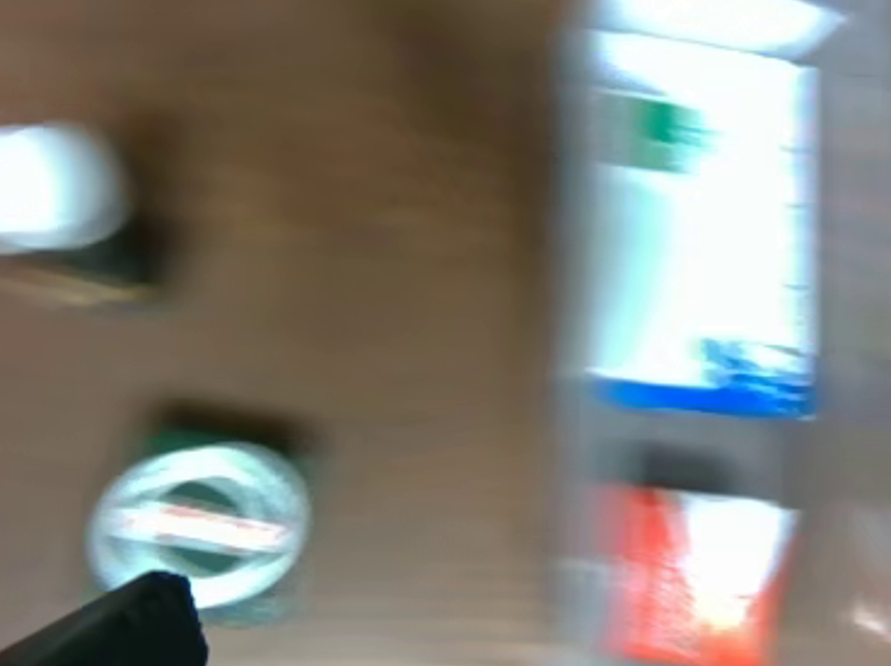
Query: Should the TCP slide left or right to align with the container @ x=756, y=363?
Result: right
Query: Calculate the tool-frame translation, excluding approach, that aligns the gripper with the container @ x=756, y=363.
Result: Right by 0.090 m, then down by 0.092 m
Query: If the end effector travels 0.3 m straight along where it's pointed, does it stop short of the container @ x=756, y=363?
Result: Nope
